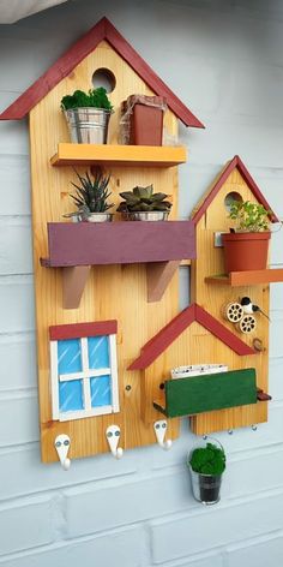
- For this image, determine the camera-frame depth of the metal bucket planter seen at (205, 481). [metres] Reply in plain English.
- From the lens, the metal bucket planter seen at (205, 481) is about 1.076 metres away.
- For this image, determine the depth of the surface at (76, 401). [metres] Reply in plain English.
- From the lens, the surface at (76, 401) is about 1.012 metres away.
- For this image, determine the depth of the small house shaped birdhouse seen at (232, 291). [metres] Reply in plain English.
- From the lens, the small house shaped birdhouse seen at (232, 291) is about 1.089 metres away.
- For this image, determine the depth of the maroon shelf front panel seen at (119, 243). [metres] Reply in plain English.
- From the lens, the maroon shelf front panel seen at (119, 243) is about 0.933 metres away.
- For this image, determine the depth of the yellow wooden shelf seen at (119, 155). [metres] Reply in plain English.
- From the lens, the yellow wooden shelf seen at (119, 155) is about 0.940 metres away.
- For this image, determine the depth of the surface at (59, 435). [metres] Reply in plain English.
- From the lens, the surface at (59, 435) is about 1.012 metres away.
